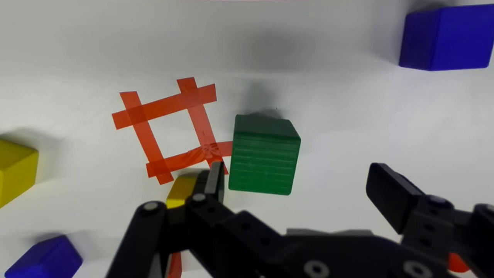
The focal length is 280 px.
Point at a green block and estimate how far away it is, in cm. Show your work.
Position in the image: (266, 138)
Edges: (231, 151), (297, 158)
Apparent size = sqrt((297 - 231)**2 + (158 - 151)**2) = 66 px
Physical size ~ 4.9 cm
Distance from the camera = focal length * physical size / apparent size = 280 * 4.9 / 66 = 20.8 cm
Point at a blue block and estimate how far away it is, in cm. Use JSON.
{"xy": [448, 33], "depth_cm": 22.2}
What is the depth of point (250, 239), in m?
0.088
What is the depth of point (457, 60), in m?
0.229
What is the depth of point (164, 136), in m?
0.309
